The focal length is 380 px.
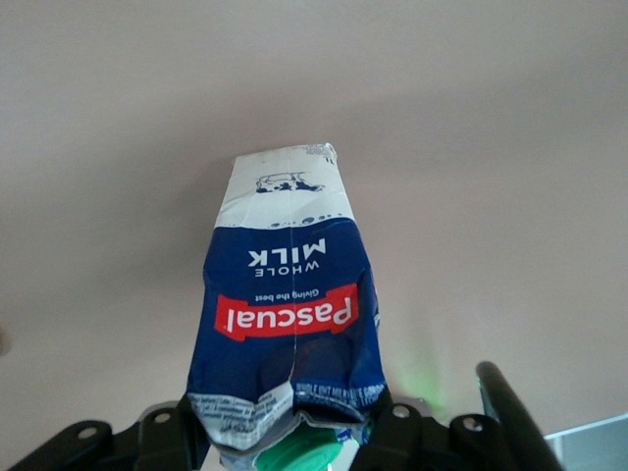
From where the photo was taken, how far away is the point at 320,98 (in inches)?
14.19

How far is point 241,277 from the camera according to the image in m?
0.152

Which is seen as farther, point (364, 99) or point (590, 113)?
point (590, 113)

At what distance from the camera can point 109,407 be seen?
0.543 m

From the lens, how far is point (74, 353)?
0.489 m

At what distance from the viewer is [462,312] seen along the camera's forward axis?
0.510m

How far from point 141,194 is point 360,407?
354 mm

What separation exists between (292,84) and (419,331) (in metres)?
0.358

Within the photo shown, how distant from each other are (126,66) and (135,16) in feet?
0.138

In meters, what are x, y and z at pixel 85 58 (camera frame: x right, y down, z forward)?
(-0.201, -0.156, 0.328)

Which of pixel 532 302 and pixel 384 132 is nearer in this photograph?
pixel 384 132

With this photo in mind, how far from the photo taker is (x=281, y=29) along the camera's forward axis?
32.9 cm

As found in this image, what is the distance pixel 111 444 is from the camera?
106 mm

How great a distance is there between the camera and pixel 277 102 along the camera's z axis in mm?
359

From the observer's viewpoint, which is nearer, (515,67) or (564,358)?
(515,67)

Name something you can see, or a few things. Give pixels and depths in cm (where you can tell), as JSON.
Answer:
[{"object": "milk", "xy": [288, 324], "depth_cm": 13.3}, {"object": "green cap", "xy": [294, 457]}, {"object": "brown table", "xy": [510, 148], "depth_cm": 40.1}]

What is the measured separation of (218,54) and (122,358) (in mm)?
400

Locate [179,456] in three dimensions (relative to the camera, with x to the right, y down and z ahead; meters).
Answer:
(-0.033, 0.052, 0.089)
